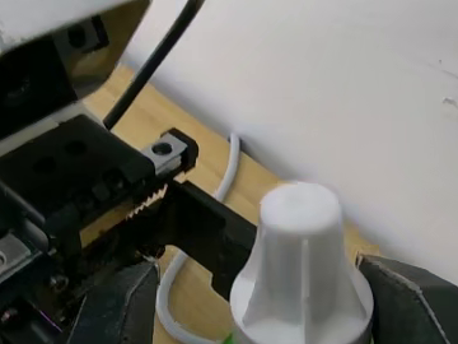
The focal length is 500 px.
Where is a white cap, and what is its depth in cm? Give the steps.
Pixel: (302, 303)
Endpoints: (230, 298), (372, 298)
Apparent size = 372 − 230 = 142 px
Physical size ≈ 2.6 cm
Depth = focal length × physical size ÷ apparent size = 500 × 2.6 ÷ 142 = 9.2 cm
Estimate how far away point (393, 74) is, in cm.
26.7
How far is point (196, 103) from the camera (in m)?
0.452
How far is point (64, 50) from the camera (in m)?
0.101
